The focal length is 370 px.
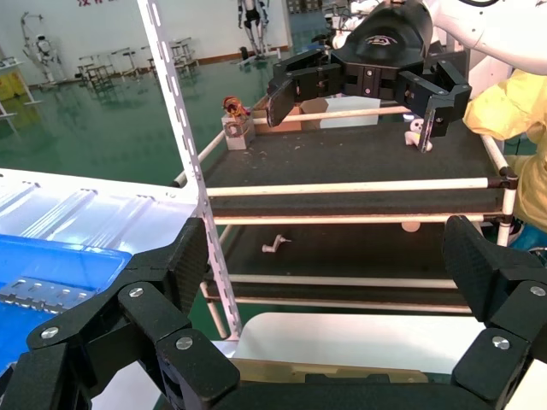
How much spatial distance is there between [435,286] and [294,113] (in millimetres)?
1022

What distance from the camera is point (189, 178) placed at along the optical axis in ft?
2.169

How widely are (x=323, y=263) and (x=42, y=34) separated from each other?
677.7cm

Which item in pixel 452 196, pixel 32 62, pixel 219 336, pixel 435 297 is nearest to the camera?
pixel 452 196

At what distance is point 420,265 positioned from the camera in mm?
1369

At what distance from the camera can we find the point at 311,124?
178.7cm

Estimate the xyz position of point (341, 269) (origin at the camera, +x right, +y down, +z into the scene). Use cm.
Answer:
(26.5, 25.1, 142.8)

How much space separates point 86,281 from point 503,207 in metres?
1.038

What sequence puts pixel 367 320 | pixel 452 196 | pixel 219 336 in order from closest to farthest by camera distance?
pixel 367 320, pixel 452 196, pixel 219 336

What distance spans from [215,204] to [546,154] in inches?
45.68

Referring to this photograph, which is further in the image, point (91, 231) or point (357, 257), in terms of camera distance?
point (357, 257)

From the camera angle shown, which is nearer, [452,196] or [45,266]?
[45,266]

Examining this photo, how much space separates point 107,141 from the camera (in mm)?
4617

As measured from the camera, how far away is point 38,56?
20.883ft

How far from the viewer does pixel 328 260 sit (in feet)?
4.867

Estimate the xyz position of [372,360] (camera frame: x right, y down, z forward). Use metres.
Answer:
(0.188, 0.297, 0.689)

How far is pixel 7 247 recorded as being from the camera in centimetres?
49.3

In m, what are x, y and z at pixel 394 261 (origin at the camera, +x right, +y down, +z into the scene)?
(0.470, 0.220, 1.408)

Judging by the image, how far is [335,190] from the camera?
1.119m

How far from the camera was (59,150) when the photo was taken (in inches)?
176.26

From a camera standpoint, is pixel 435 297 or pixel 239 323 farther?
pixel 435 297

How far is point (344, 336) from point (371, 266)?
0.707m

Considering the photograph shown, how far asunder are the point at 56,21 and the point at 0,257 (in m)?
7.004
